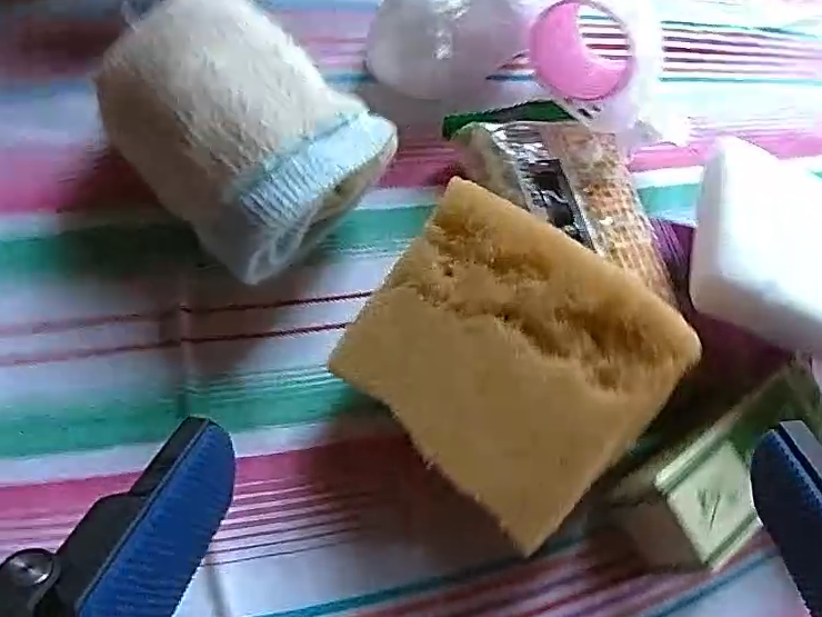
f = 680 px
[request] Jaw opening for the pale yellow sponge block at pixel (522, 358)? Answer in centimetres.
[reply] 6.6cm
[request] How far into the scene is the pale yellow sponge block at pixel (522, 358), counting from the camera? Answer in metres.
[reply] 0.144m
